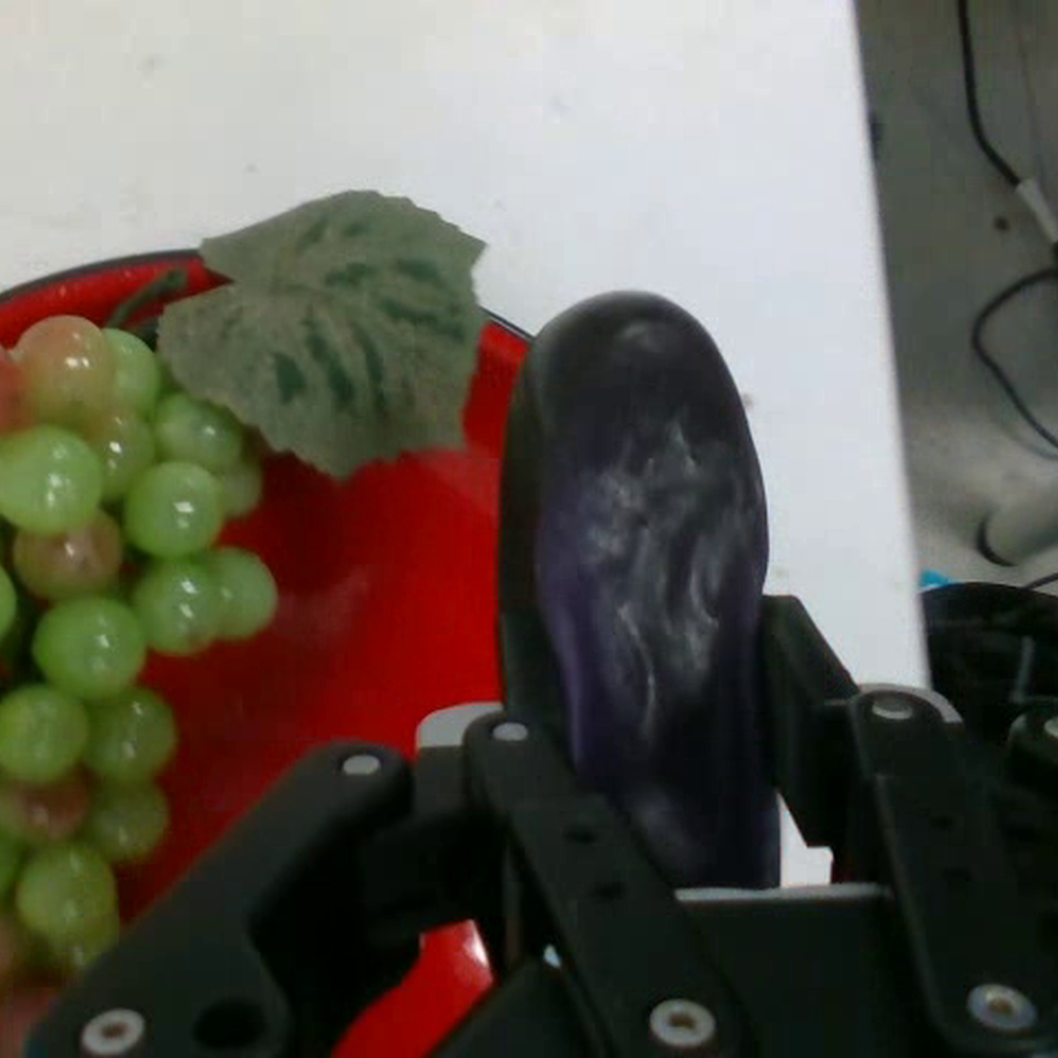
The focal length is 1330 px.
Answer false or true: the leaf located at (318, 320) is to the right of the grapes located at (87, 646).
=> true
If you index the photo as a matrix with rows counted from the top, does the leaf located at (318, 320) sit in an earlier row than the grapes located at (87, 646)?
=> yes
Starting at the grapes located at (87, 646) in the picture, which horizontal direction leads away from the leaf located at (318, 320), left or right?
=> left
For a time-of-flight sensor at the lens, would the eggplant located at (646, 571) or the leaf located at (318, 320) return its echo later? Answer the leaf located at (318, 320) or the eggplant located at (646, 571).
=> the leaf
